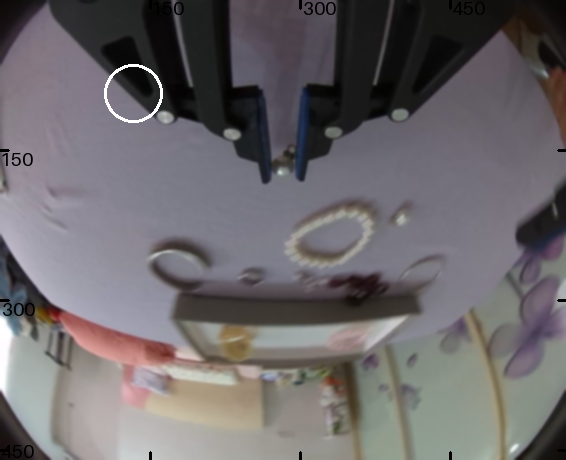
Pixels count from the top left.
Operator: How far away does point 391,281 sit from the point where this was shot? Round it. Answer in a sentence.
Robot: From the lens, point 391,281 is about 0.24 meters away.
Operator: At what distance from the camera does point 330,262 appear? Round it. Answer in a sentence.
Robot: Point 330,262 appears at a camera distance of 0.19 meters.
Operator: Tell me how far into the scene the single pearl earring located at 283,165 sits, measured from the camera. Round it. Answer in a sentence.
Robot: The picture puts the single pearl earring located at 283,165 at a depth of 0.12 meters.
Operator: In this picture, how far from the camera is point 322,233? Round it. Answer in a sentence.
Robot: From the look of it, point 322,233 is 0.18 meters from the camera.
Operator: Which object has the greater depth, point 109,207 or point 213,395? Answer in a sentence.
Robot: Of point 109,207 and point 213,395, the one sitting further away is point 213,395.
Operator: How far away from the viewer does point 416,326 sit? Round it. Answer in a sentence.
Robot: Point 416,326 has a depth from the camera of 0.38 meters.
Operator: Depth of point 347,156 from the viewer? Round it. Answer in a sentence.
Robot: The estimated depth of point 347,156 from the camera is 0.13 meters.
